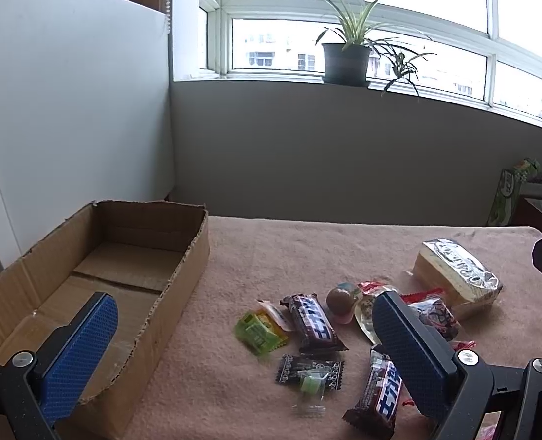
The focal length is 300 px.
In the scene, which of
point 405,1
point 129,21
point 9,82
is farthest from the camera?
point 405,1

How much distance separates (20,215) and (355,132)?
2.609 feet

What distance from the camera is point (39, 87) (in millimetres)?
282

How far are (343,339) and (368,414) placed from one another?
0.091 metres

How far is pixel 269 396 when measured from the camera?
0.203 meters

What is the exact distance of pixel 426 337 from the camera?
77 millimetres

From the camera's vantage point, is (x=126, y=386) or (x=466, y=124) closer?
(x=126, y=386)

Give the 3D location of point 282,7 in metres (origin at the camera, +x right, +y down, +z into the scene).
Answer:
(0.078, -1.045, 1.237)

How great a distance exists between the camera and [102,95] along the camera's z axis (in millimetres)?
446

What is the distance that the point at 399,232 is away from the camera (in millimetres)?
432

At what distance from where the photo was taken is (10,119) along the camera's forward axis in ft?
0.791

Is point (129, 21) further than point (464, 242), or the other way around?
point (129, 21)

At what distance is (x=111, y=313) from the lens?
0.329ft

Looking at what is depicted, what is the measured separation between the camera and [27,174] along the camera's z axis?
0.290 metres

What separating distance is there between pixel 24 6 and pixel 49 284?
1.128ft

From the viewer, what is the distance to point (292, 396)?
0.204 meters

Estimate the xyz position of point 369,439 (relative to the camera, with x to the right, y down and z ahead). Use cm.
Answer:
(7.3, 15.7, 16.7)

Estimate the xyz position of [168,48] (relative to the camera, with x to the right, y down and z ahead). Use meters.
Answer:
(-0.275, -0.472, 0.702)

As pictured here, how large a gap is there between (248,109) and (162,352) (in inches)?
27.49

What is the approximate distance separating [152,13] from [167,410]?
77.3cm

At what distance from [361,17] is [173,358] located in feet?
2.860

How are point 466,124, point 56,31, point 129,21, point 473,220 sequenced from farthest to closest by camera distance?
point 473,220 > point 466,124 > point 129,21 > point 56,31

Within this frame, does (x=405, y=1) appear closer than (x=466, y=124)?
No
